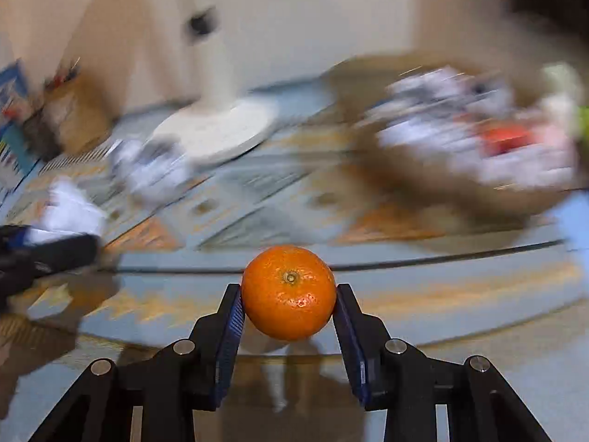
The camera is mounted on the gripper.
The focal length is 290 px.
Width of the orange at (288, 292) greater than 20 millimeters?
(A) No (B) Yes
(B)
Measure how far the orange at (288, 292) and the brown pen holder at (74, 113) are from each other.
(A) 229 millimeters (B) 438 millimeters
(B)
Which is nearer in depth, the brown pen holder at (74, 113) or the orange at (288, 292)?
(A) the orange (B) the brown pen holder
(A)
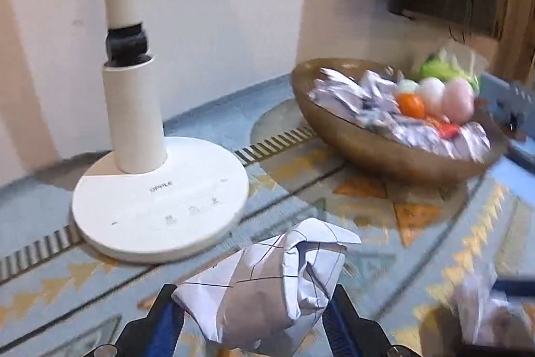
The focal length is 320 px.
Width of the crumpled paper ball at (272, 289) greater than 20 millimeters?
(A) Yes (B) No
(A)
